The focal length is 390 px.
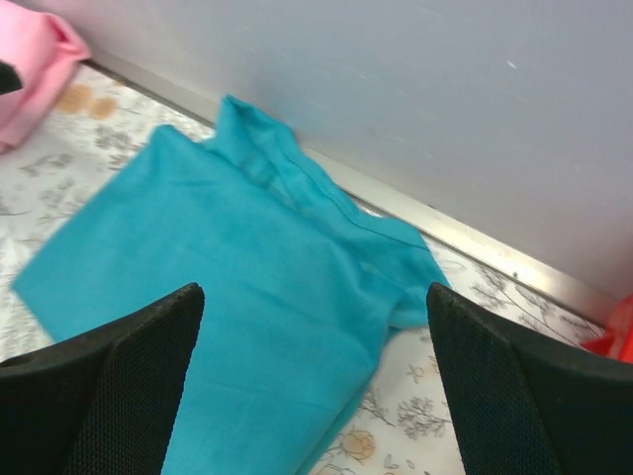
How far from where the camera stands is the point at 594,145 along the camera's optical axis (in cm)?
17.8

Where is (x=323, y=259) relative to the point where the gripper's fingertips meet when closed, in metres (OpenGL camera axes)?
(0.006, 0.008, -0.102)

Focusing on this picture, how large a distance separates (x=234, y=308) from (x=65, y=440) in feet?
0.615

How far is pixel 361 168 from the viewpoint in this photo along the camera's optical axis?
0.317 meters

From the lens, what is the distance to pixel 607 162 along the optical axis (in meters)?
0.182

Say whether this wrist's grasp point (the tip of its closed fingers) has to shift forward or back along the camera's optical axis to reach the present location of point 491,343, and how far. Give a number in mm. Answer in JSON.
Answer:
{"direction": "back", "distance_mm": 56}

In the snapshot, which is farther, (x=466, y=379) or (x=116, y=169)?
(x=116, y=169)

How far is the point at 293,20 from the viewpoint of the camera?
0.227 metres

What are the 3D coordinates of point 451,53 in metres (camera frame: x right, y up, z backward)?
(0.064, 0.089, -0.184)

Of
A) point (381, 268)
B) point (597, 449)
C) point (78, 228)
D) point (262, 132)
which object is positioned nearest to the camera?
point (597, 449)

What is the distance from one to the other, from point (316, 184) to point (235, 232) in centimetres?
7.4

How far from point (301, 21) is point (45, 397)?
225mm

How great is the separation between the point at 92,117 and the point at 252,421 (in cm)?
32.9

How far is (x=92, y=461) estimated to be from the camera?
0.078 m

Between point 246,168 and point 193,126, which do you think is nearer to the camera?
point 246,168

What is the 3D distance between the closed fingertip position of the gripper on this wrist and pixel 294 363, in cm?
10.5

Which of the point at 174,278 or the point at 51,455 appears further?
the point at 174,278

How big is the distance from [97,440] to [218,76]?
0.319 m

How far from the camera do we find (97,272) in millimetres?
280

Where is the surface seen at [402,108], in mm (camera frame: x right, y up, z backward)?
(51, 81, -234)

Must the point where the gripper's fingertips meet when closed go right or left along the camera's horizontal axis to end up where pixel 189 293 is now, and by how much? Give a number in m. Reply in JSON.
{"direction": "left", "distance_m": 0.043}

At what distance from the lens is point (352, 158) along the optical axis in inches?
12.36

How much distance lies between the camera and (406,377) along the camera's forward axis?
24.5 cm

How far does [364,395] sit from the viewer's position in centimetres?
24.2

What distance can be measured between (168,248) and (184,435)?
0.125 m

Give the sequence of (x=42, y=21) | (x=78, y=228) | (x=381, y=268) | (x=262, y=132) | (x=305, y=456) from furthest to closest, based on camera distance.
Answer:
(x=42, y=21) → (x=262, y=132) → (x=78, y=228) → (x=381, y=268) → (x=305, y=456)

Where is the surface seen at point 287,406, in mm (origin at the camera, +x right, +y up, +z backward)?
(-17, -97, -229)
